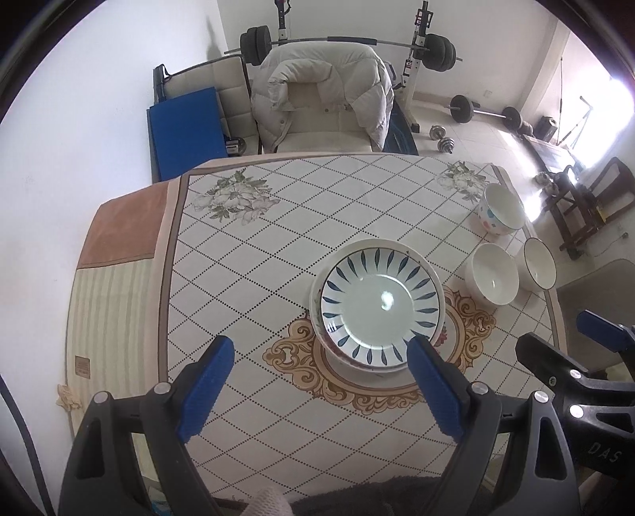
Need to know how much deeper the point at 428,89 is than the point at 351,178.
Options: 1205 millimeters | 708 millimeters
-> 1205 millimeters
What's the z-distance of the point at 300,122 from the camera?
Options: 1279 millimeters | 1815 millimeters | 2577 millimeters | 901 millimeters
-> 901 millimeters
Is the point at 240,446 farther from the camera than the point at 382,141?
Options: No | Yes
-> No
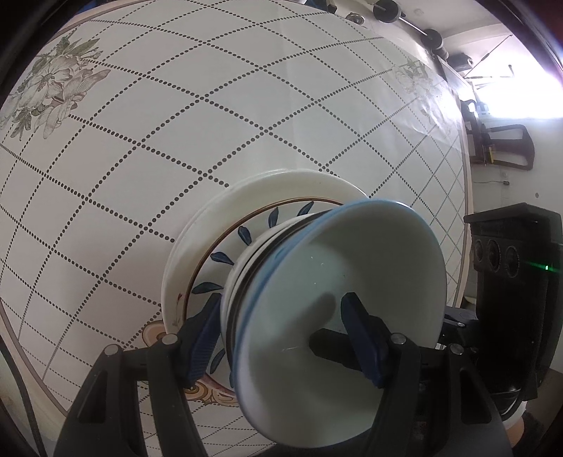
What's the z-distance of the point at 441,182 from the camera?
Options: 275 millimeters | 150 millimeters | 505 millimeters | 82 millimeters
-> 275 millimeters
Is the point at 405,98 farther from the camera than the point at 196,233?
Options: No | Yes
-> Yes
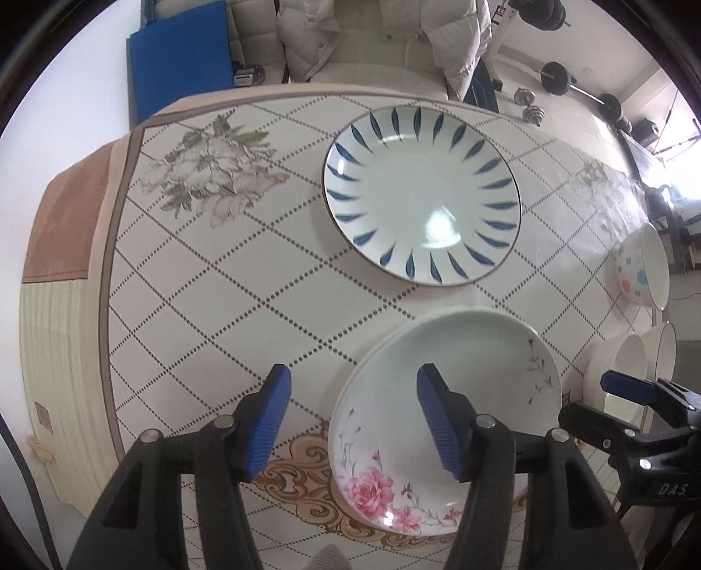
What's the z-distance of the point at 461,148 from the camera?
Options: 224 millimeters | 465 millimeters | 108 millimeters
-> 224 millimeters
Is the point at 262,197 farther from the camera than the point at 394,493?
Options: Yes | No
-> Yes
